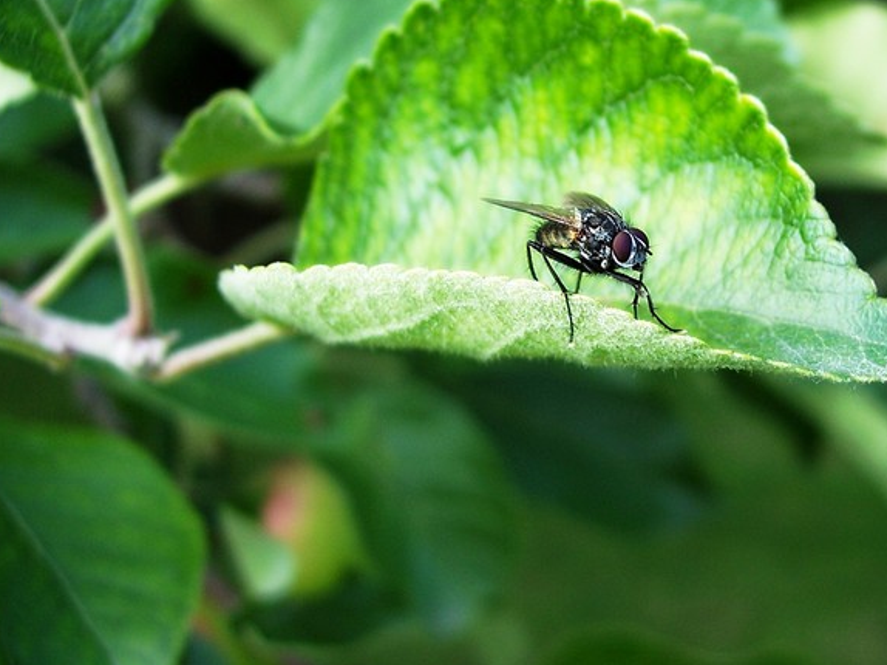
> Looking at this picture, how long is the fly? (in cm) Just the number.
1.0
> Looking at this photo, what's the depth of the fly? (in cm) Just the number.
8.5
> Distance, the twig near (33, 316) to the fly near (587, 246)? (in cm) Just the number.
2.6
